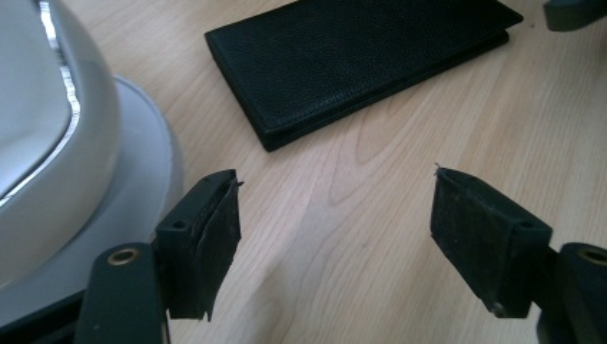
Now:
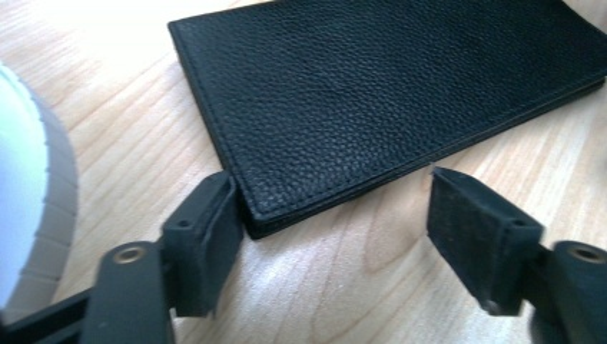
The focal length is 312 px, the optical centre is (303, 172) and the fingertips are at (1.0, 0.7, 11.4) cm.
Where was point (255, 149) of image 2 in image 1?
[263, 98]
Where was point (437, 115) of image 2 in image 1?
[374, 69]
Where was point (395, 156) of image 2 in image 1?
[347, 95]
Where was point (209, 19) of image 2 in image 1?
[229, 28]
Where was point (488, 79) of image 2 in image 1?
[411, 43]
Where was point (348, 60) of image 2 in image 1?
[317, 42]
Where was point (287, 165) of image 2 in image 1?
[281, 105]
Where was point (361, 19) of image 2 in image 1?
[325, 15]
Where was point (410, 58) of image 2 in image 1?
[357, 36]
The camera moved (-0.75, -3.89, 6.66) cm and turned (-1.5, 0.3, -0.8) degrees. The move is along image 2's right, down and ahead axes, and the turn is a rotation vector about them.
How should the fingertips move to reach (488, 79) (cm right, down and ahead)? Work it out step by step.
Match in image 1: (411, 43)
Lens distortion: small
Without the rotation = (411, 43) rotated by (1.5, -0.3, 0.8) degrees = (412, 35)
Disparity in x = 412 − 488 = -76 px
Pixels from centre = 412 − 303 = 109 px
Depth = (focal length × move right − pixels from centre × move ahead) ÷ disparity = (312 × (-0.75) − 109 × 6.66) ÷ (-76) = (-234 − 725.94) ÷ (-76) = -959.94 ÷ (-76) = 12.6 cm
Right of the camera = (x − centre x) × depth ÷ focal length = (488 − 303) × 12.6 ÷ 312 = 7.5 cm
Down from the camera = (y − centre y) × depth ÷ focal length = (79 − 172) × 12.6 ÷ 312 = -3.8 cm
From the fingertips = (right, down, depth) − fingertips = (7.5, -3.8, 12.6) − (1.0, 0.7, 11.4) = (6.5, -4.5, 1.2) cm
Between the fingers? no
